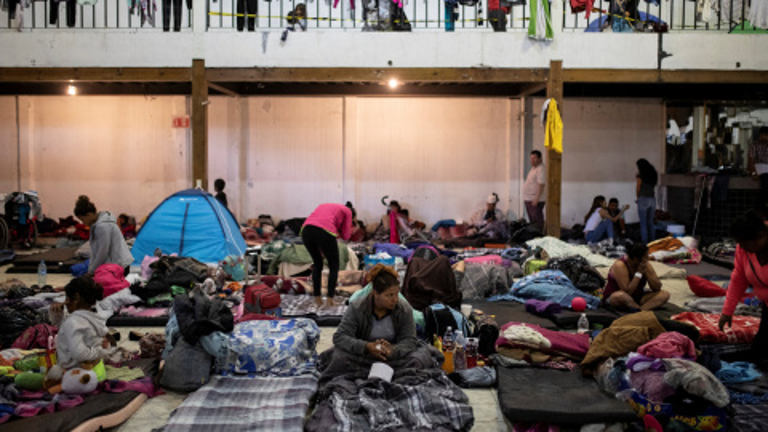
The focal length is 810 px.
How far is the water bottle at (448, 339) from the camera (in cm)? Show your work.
Edge pixels: (448, 326), (448, 350)
Actual size ≈ 19.9 cm
Apparent size = 350 - 326 = 24 px
Distance = focal length · actual size / apparent size = 810 · 19.9 / 24 = 671.6 cm
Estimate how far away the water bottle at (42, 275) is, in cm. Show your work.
Edge pixels: (42, 260), (42, 287)
Actual size ≈ 33.4 cm
Apparent size = 287 - 260 = 27 px
Distance = focal length · actual size / apparent size = 810 · 33.4 / 27 = 1002.0 cm
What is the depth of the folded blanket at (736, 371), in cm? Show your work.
Edge pixels: (716, 373), (761, 373)
Actual size ≈ 33.6 cm
Apparent size = 761 - 716 = 45 px
Distance = focal length · actual size / apparent size = 810 · 33.6 / 45 = 604.8 cm
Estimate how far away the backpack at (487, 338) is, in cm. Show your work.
Edge pixels: (483, 314), (487, 357)
Actual size ≈ 36.9 cm
Apparent size = √((487 - 483)² + (357 - 314)²) = 43 px
Distance = focal length · actual size / apparent size = 810 · 36.9 / 43 = 695.1 cm
